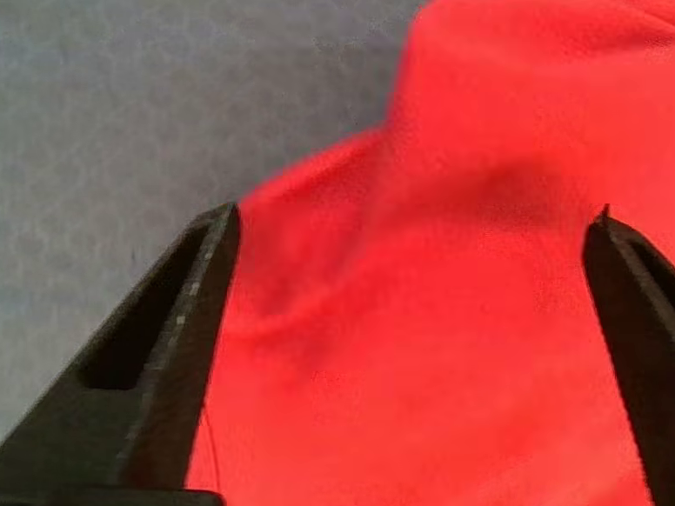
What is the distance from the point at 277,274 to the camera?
0.485 feet

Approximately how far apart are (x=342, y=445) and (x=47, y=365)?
7.9 cm

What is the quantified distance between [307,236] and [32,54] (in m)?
0.081

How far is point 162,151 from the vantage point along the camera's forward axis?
151mm

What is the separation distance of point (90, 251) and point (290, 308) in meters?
0.054

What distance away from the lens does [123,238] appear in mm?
152

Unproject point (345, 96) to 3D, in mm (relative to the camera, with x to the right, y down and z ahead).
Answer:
(2, -43, 155)

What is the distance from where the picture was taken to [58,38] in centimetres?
14.4

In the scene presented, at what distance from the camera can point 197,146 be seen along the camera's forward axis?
0.152 metres

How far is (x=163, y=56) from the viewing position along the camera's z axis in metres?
0.148

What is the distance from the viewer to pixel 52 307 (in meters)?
0.149

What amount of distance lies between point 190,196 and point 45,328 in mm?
49

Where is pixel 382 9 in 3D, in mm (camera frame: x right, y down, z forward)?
(12, -66, 152)

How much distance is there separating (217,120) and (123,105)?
24mm

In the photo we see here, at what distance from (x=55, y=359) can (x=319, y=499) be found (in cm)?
7.7

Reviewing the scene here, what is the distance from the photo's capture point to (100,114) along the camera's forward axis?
0.147 meters

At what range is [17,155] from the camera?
144mm

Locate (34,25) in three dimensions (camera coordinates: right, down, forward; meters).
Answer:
(-0.075, -0.056, 0.143)
